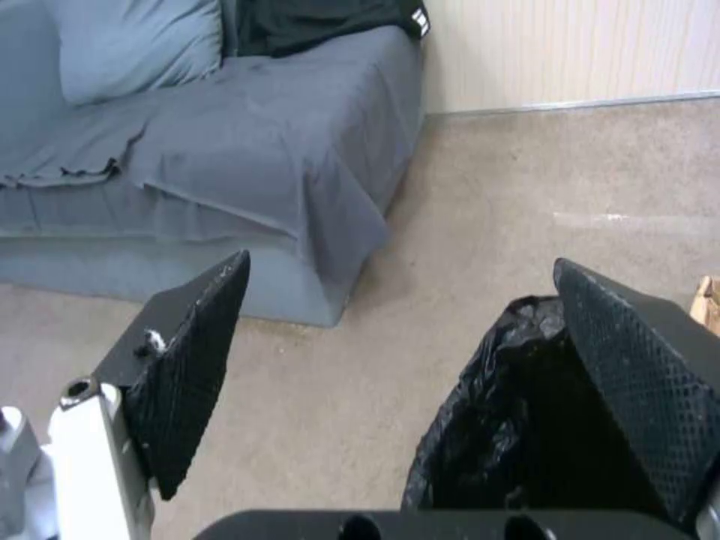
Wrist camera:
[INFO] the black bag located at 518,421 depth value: 27 centimeters
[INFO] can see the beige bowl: no
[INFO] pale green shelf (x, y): pale green shelf not visible
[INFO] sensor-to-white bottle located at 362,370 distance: not visible
